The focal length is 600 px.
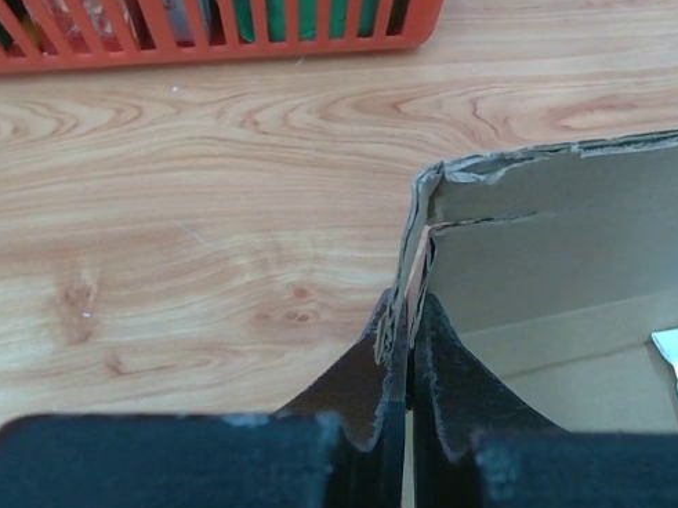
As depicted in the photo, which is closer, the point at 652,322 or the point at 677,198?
the point at 677,198

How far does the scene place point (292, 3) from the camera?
0.876 ft

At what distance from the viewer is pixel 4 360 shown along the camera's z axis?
25.3 centimetres

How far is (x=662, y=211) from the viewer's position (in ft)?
0.50

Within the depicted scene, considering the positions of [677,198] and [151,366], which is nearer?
[677,198]

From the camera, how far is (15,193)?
28.5 cm

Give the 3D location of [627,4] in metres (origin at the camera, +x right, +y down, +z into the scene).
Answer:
(0.171, -0.148, 0.330)

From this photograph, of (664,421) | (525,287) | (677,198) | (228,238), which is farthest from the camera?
(228,238)

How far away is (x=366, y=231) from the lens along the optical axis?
0.27 metres

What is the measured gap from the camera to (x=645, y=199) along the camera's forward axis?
0.14m

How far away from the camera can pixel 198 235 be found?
274 mm

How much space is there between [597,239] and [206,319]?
162 mm

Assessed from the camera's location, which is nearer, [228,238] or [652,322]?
[652,322]

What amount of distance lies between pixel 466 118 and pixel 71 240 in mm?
192

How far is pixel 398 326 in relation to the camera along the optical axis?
0.12 metres

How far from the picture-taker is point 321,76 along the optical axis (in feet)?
1.02

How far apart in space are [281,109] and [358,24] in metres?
0.06

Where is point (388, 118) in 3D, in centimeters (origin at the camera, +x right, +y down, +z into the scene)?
(2.6, -6.9, 29.9)

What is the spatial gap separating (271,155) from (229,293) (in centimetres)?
7.1

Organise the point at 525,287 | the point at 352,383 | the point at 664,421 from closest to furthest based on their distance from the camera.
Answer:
1. the point at 352,383
2. the point at 525,287
3. the point at 664,421

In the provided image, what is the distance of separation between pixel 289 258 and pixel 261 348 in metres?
0.04

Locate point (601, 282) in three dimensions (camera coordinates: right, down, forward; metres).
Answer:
(0.094, 0.010, 0.205)

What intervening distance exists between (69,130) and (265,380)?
6.13 inches
